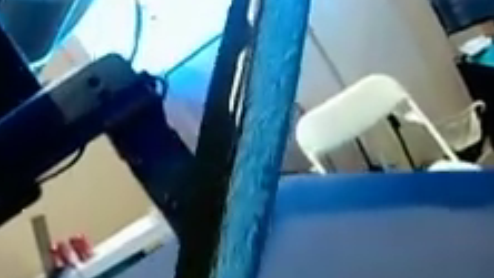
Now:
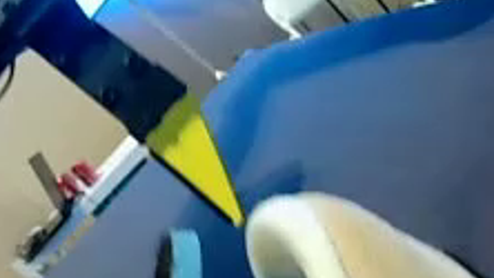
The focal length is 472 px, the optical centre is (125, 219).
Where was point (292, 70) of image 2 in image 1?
[313, 204]
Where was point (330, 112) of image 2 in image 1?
[340, 254]
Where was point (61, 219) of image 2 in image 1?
out of view
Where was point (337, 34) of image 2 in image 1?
[364, 180]
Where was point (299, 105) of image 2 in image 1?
[311, 240]
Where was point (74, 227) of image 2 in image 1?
out of view
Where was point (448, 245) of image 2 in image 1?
out of view
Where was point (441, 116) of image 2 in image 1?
out of view
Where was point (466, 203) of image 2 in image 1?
out of view
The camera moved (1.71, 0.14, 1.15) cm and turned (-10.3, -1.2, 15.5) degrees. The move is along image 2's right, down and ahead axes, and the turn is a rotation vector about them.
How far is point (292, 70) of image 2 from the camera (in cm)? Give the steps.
In image 1: (313, 204)
Lens distortion: too large to triangulate
Estimated depth ≈ 57.2 cm
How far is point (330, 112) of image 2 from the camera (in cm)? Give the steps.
In image 1: (340, 254)
Lens distortion: too large to triangulate
Estimated depth ≈ 39.2 cm
